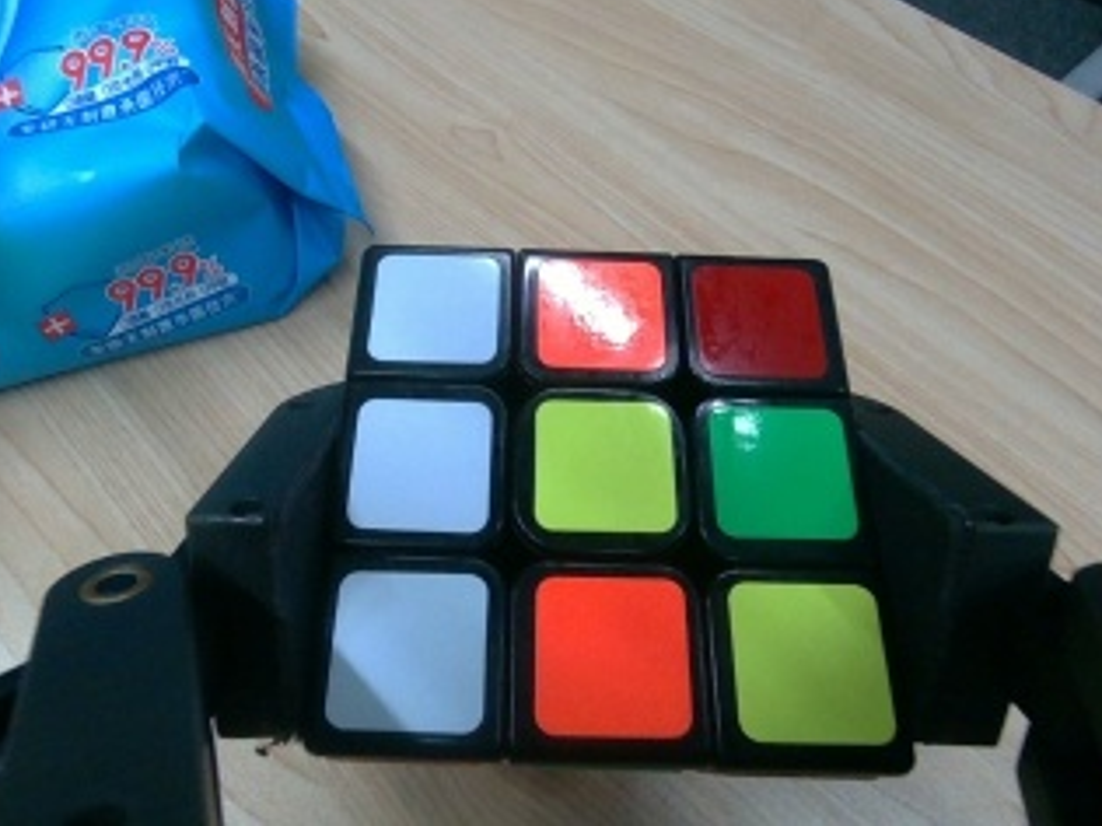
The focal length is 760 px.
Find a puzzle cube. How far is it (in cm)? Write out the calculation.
Position in the image: (592, 495)
Opposite edges: (336, 498), (860, 518)
Size in the image = √((860 - 336)² + (518 - 498)²) = 524 px
Physical size ≈ 4.8 cm
Distance from the camera = focal length · physical size / size in the image = 760 · 4.8 / 524 = 7.0 cm
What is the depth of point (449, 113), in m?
0.25
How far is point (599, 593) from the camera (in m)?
0.06
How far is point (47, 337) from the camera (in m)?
0.17
